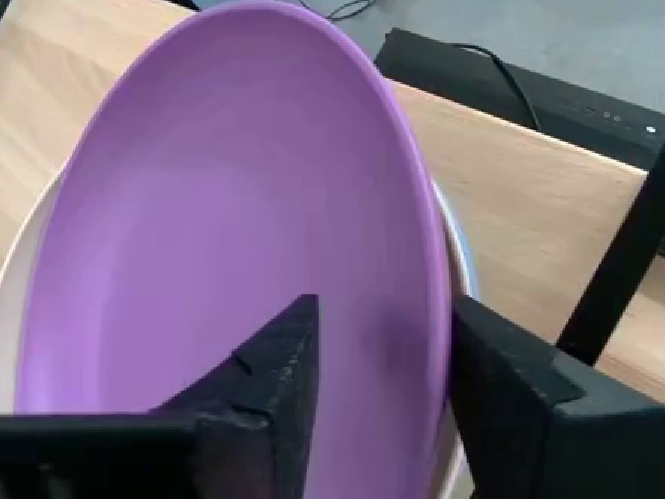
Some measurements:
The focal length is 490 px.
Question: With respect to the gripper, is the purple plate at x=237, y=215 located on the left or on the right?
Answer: left

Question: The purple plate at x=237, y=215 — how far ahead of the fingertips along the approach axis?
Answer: about 7 centimeters

